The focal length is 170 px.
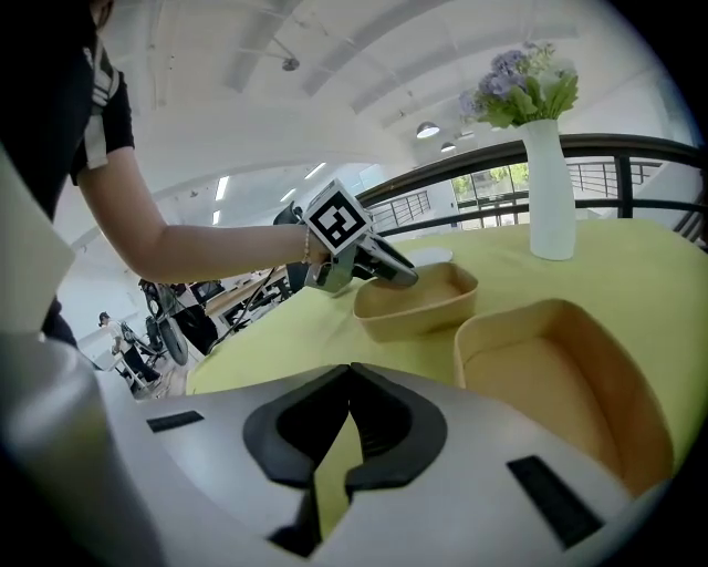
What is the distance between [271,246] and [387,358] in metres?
0.208

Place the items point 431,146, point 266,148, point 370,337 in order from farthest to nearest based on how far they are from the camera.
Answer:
point 431,146 > point 266,148 > point 370,337

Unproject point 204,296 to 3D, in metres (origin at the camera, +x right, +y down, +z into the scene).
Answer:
(-1.995, 0.230, 1.801)

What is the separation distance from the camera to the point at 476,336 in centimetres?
12.1

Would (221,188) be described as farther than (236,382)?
Yes

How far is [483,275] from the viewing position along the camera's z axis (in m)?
0.249

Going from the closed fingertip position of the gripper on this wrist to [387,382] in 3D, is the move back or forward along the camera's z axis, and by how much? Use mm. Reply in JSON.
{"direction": "back", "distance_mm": 29}

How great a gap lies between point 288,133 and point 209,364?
136.13 inches

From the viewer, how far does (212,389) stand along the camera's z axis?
0.747ft

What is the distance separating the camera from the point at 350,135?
3.252 meters

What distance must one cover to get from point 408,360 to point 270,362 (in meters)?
0.231

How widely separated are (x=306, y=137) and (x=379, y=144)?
98.25 inches

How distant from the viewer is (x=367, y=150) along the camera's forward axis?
3.737 metres

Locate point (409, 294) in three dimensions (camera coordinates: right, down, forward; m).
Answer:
(0.098, 0.025, 0.277)

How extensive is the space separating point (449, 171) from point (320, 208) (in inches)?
24.15

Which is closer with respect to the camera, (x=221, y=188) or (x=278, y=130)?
(x=278, y=130)

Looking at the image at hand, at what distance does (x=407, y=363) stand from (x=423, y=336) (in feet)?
0.141

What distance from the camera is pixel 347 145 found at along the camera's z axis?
3289mm

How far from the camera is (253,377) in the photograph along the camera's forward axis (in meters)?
0.234

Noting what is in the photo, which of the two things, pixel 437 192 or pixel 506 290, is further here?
pixel 437 192

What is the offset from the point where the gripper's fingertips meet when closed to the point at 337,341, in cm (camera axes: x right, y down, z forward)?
(-1.6, 4.5, 14.5)

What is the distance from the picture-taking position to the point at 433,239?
20.13 inches

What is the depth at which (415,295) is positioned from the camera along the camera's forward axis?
0.272 metres

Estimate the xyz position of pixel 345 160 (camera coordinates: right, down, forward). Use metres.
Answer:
(-0.158, -2.751, 3.373)

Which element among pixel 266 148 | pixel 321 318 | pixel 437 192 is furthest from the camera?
pixel 437 192

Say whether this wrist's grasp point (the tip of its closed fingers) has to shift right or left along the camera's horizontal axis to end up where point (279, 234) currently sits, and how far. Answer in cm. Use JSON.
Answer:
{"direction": "left", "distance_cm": 9.3}

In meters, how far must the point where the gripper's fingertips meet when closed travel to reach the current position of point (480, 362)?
0.125
